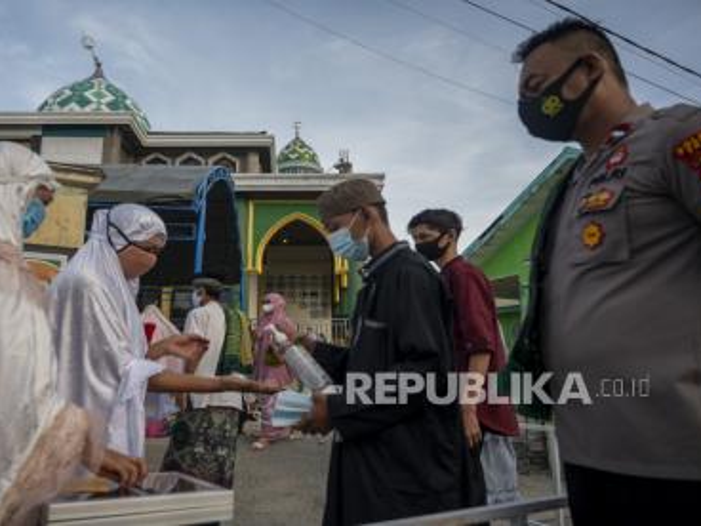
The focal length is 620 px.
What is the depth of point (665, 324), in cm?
118.9
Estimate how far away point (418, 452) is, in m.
1.584
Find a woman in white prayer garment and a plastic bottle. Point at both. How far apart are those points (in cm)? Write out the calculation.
Woman in white prayer garment: pixel (119, 328), depth ≈ 178.9 cm
Plastic bottle: pixel (300, 361), depth ≈ 178.3 cm
Gap across the image ≈ 53.3 cm
Depth gap = 178.9 − 178.3 = 0.6 cm
Straight-line distance = √(gap across the image² + depth gap²) = √(53.3² + 0.6²) = 53.3 cm
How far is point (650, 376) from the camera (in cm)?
119.2
